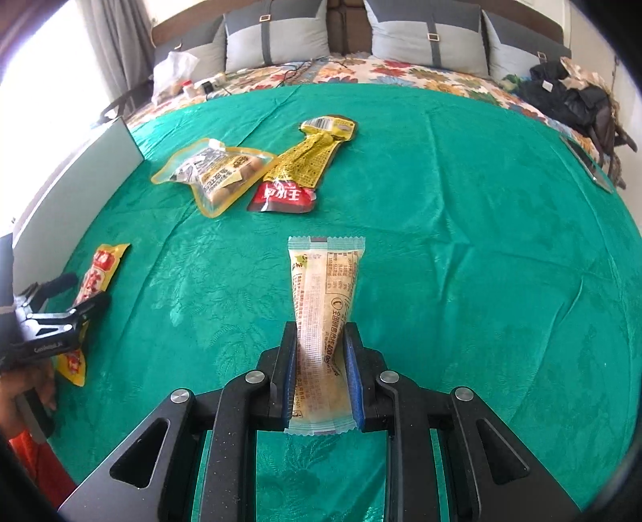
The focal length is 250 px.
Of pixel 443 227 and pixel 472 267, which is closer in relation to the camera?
pixel 472 267

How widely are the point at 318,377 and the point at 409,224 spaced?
0.438 ft

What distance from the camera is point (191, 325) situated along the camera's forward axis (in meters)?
0.15

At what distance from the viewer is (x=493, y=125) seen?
0.27m

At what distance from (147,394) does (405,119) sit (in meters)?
0.41

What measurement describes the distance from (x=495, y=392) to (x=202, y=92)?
4.160 feet

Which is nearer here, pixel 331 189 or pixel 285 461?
pixel 285 461

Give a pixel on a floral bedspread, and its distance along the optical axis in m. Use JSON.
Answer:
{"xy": [361, 72], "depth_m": 0.667}

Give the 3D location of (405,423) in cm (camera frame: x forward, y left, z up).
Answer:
(5.4, -2.4, -4.3)

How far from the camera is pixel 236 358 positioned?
140 millimetres

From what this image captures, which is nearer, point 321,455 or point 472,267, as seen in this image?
point 321,455

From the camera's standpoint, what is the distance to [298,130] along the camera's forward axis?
285mm

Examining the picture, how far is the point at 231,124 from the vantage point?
336mm

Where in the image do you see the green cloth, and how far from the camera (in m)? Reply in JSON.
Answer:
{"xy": [461, 224], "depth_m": 0.174}

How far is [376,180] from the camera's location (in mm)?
212

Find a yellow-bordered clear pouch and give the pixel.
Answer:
[212, 172]

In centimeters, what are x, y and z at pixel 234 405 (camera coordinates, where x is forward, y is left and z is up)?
(6.1, 2.4, -4.0)

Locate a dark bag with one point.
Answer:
[573,100]

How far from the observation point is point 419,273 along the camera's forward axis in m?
0.16

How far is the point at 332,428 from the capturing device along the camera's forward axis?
95 mm

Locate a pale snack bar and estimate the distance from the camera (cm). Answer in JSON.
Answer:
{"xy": [324, 304], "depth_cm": 10.7}

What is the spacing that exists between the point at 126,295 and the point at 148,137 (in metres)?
0.45
